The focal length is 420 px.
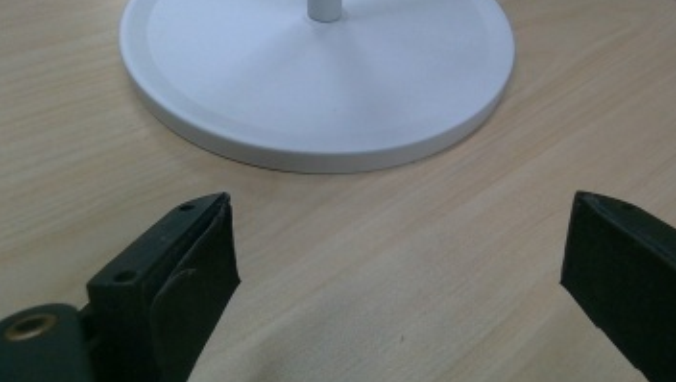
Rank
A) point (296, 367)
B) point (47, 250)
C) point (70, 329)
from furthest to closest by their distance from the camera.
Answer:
point (47, 250)
point (296, 367)
point (70, 329)

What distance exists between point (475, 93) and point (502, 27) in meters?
0.062

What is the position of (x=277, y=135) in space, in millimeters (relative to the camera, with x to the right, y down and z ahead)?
(-25, -23, 175)

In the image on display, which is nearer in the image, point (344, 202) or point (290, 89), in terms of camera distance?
point (344, 202)

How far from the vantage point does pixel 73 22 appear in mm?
233

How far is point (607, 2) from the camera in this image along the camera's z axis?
27.5 cm

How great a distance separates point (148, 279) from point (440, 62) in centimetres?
18.4

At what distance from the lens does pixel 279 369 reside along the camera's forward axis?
0.132m

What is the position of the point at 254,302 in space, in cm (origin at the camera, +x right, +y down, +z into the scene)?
(-2.8, 3.8, 14.4)

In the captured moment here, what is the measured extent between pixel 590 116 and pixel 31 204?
0.254 m

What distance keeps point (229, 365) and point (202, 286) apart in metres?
0.063

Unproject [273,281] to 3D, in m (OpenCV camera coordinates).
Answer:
(-0.023, 0.032, 0.149)

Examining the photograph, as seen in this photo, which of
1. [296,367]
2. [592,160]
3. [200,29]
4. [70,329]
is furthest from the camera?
[200,29]

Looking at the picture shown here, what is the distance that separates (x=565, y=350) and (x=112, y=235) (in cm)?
16.6

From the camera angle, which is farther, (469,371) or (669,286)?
(469,371)

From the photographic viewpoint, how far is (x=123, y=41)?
207mm

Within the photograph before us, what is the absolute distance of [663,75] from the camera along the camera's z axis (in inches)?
9.00

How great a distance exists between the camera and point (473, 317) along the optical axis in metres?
0.144

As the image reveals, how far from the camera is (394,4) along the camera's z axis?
24.0cm

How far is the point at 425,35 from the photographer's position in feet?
0.735

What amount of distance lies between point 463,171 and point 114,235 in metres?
0.142

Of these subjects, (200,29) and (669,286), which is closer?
(669,286)

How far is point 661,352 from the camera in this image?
0.217ft
